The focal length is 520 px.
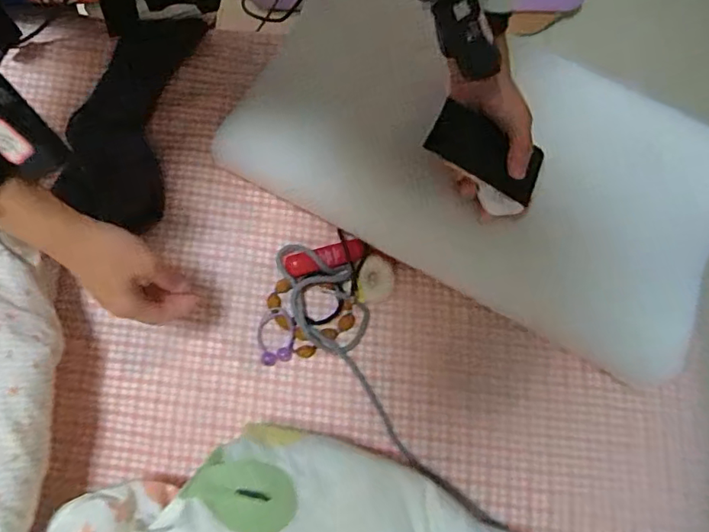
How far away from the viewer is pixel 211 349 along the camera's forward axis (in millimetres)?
554

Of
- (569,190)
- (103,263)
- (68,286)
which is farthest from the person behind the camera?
(569,190)

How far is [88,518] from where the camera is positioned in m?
0.429

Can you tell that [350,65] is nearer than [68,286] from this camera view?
No

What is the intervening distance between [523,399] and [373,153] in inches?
12.52

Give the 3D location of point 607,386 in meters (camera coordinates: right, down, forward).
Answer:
(0.260, 0.124, 0.596)

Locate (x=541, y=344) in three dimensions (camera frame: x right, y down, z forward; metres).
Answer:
(0.194, 0.081, 0.589)

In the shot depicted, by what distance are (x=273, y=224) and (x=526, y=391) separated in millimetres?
324

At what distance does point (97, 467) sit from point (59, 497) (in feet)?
0.147

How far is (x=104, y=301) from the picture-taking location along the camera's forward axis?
38.7 centimetres

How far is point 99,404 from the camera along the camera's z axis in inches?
20.48

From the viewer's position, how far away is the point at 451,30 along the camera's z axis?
0.409m

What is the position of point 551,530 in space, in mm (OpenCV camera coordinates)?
(190, 259, 563)

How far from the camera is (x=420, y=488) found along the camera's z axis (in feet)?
1.597

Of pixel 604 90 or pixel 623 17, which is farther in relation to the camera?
pixel 623 17

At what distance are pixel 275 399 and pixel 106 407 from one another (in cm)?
17.5

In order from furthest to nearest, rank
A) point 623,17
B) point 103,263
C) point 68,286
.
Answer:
point 623,17 > point 68,286 > point 103,263

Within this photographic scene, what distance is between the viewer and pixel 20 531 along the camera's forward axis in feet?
1.330

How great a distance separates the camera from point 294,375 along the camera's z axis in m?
0.566

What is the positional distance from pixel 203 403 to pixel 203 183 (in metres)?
0.241

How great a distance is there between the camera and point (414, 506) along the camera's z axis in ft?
1.562

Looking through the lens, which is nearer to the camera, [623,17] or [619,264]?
[619,264]

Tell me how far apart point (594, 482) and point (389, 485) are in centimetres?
23.8
